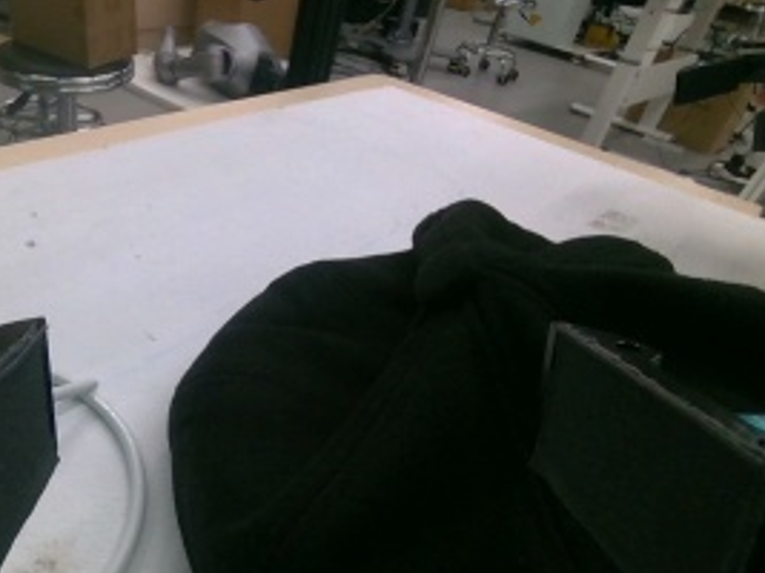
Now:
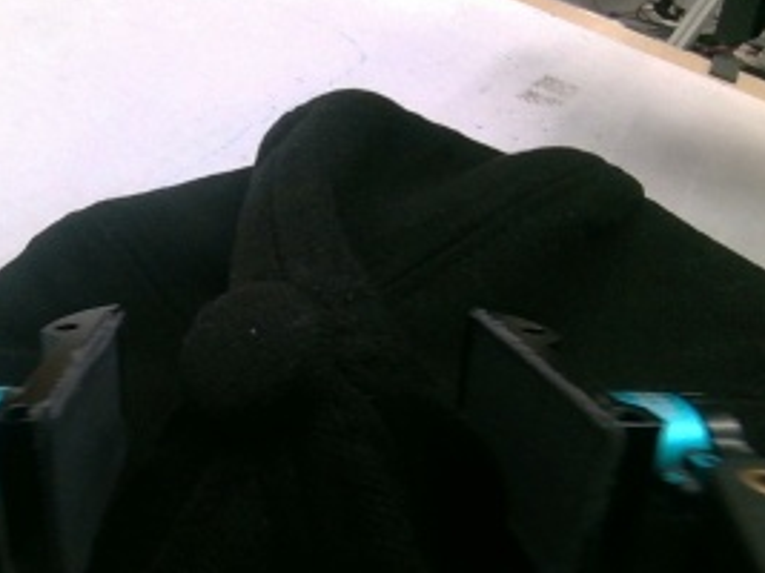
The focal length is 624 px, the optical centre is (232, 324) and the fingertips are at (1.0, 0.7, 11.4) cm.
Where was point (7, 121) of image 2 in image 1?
[212, 223]
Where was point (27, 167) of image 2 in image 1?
[231, 252]
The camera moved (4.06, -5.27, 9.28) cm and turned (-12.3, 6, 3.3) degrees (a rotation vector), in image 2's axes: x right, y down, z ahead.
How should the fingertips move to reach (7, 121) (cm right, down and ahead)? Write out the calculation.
Same point in image 1: (212, 223)
Lens distortion: small
Without the rotation = (212, 223) rotated by (12.3, -6, -3.3) degrees = (132, 80)
Disparity in x = 132 - 7 = 125 px
Pixels from centre = 132 - 232 = -100 px
Depth = (focal length × move right - pixels from centre × move ahead) / disparity = (624 × 4.06 - (-100) × 9.28) / 125 = (2533.44 - (-928)) / 125 = 3461.44 / 125 = 27.7 cm
Right of the camera = (x - centre x) × depth / focal length = (7 - 232) × 27.7 / 624 = -10.0 cm
Down from the camera = (y - centre y) × depth / focal length = (121 - 324) × 27.7 / 624 = -9.0 cm
Offset = (right, down, depth) - fingertips = (-10.0, -9.0, 27.7) - (1.0, 0.7, 11.4) = (-11.0, -9.7, 16.3) cm
Is that point where the fingertips would close? no
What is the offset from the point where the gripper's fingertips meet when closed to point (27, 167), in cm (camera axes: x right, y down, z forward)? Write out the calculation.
Same point in image 1: (231, 252)
Lens distortion: small
Without the rotation = (231, 252) rotated by (12.3, -6, -3.3) degrees = (155, 112)
Disparity in x = 155 - 27 = 128 px
Pixels from centre = 155 - 232 = -77 px
Depth = (focal length × move right - pixels from centre × move ahead) / disparity = (624 × 4.06 - (-77) × 9.28) / 128 = (2533.44 - (-714.56)) / 128 = 3248 / 128 = 25.4 cm
Right of the camera = (x - centre x) × depth / focal length = (27 - 232) × 25.4 / 624 = -8.3 cm
Down from the camera = (y - centre y) × depth / focal length = (167 - 324) × 25.4 / 624 = -6.4 cm
Offset = (right, down, depth) - fingertips = (-8.3, -6.4, 25.4) - (1.0, 0.7, 11.4) = (-9.3, -7.1, 14.0) cm
Is that point where the fingertips would close? no
